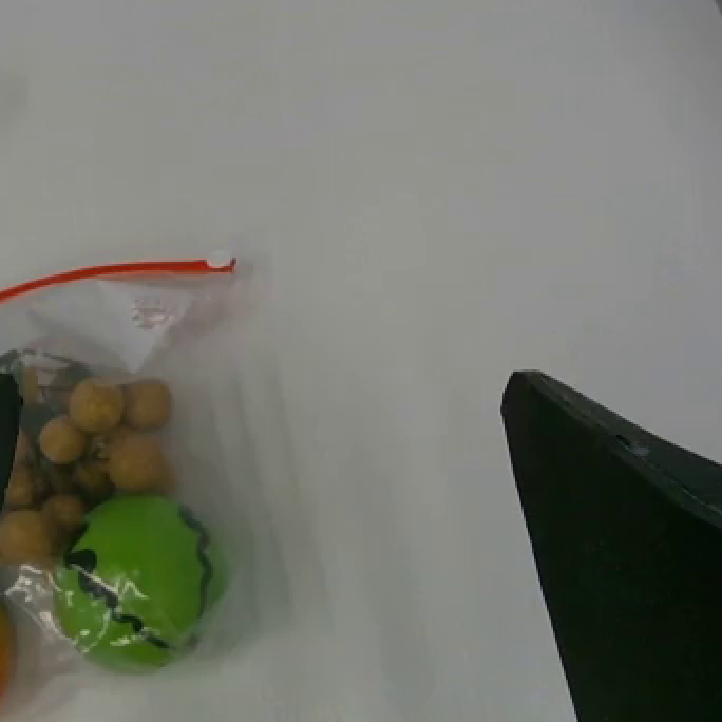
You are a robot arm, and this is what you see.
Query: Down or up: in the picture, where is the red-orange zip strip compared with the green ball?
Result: Up.
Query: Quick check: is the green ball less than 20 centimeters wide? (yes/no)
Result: Yes.
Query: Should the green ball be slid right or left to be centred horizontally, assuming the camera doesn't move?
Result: Right.
